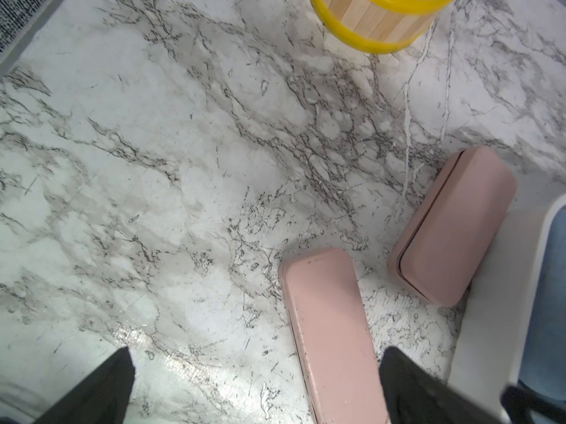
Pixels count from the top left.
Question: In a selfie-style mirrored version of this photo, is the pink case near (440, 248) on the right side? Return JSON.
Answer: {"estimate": "no"}

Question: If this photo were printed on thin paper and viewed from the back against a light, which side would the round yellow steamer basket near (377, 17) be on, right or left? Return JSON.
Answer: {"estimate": "left"}

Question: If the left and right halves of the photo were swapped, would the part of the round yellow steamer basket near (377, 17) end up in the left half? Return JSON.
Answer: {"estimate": "yes"}

